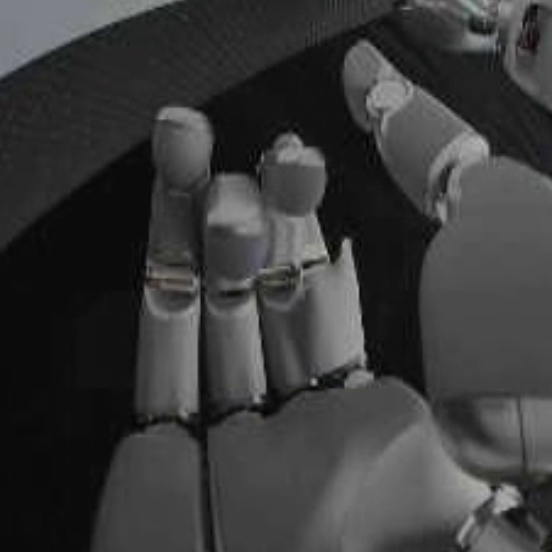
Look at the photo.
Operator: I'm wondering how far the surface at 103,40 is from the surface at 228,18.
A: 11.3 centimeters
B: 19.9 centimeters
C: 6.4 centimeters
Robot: A
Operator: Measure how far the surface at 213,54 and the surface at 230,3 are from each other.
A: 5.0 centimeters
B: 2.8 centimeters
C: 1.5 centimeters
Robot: A
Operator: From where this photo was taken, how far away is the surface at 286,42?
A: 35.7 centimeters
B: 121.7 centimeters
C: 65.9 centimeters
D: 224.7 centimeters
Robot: A
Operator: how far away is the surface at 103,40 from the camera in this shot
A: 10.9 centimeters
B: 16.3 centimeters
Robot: B
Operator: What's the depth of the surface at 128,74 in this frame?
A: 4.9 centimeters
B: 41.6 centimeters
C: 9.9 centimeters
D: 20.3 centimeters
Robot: D
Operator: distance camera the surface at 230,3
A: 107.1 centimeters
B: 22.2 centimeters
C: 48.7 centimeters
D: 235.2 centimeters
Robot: B
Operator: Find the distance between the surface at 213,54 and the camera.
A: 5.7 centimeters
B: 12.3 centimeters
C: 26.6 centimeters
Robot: C
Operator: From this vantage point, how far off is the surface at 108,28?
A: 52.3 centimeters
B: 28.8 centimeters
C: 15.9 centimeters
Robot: C
